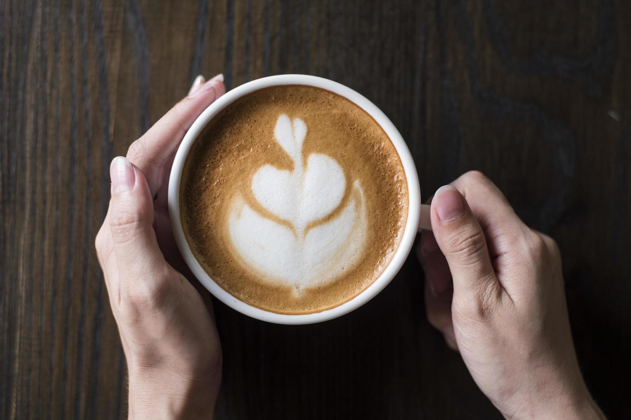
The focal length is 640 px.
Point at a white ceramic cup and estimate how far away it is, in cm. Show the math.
Position in the image: (399, 150)
Endpoints: (176, 157), (413, 238)
Size in pixels = √((413 - 176)² + (238 - 157)²) = 250 px
True size ≈ 10.4 cm
Distance from the camera = focal length · true size / size in pixels = 640 · 10.4 / 250 = 26.6 cm
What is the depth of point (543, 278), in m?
0.284
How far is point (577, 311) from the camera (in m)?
0.333
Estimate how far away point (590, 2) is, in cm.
33.4
